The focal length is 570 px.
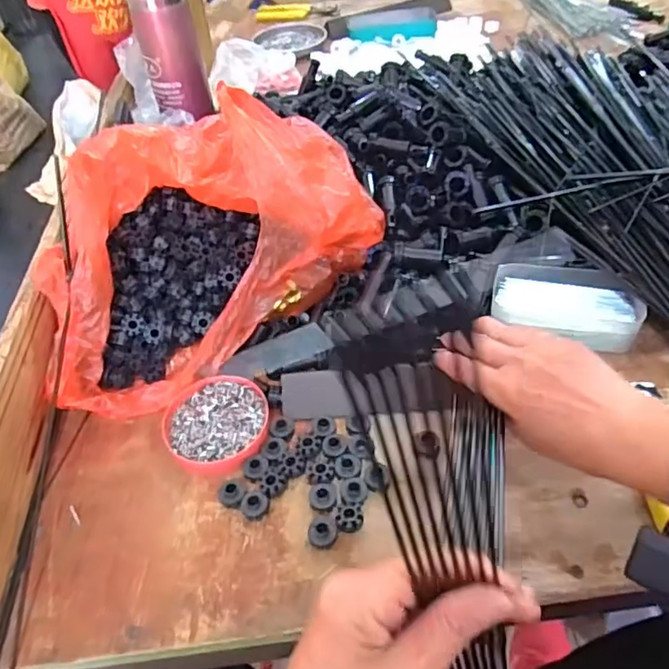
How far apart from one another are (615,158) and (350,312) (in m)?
0.29

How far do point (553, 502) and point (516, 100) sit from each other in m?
0.45

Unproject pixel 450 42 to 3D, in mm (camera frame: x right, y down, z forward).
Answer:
(200, -501, 975)

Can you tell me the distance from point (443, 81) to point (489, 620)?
0.62 meters

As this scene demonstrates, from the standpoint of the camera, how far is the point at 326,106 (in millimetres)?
682

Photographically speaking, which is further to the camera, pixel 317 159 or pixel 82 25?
pixel 82 25

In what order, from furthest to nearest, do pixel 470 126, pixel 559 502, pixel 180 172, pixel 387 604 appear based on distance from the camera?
pixel 470 126 > pixel 180 172 > pixel 559 502 > pixel 387 604

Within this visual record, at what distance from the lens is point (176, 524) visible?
39.8 cm

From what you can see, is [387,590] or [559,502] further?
[559,502]

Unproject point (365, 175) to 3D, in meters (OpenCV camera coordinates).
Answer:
(0.033, -0.173, 0.620)

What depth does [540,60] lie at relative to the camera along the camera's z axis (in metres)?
0.67

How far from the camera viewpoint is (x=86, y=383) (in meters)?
0.47

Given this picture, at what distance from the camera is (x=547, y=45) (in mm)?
686

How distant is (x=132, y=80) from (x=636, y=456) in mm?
734

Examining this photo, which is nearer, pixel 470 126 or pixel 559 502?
pixel 559 502

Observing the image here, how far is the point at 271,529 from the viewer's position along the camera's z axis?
0.39m

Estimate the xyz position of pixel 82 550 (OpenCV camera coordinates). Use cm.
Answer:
(-17.4, 14.9, 39.2)

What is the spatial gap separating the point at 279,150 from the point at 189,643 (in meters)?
0.34

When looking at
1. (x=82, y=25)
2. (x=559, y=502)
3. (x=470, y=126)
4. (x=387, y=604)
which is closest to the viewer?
(x=387, y=604)

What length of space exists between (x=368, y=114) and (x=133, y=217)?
29.9 centimetres

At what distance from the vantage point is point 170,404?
0.46 metres

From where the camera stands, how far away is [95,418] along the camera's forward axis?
1.549 feet

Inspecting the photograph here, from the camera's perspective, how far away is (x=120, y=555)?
385 millimetres
